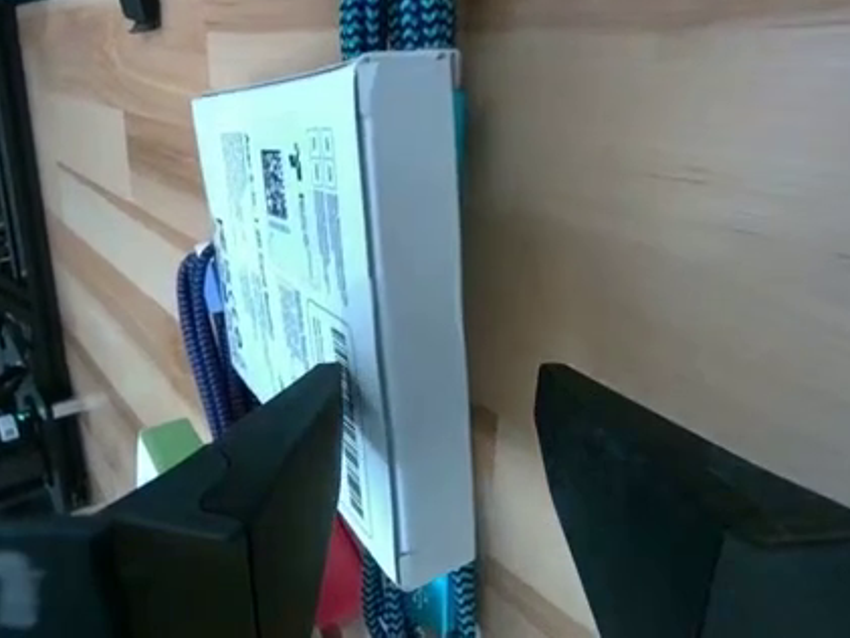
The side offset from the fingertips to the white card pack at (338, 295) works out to 1.8 centimeters left.
